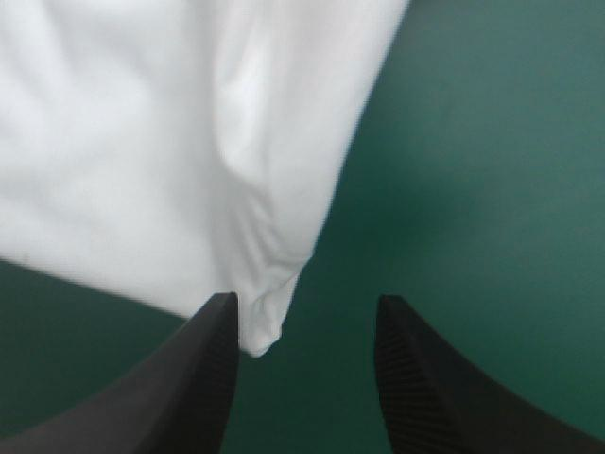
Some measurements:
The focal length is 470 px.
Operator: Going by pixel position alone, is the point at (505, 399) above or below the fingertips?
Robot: below
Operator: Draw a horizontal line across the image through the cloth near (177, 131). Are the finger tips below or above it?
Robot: below
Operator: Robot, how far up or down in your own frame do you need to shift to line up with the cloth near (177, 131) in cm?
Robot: up 3.5
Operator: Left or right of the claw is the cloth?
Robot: left
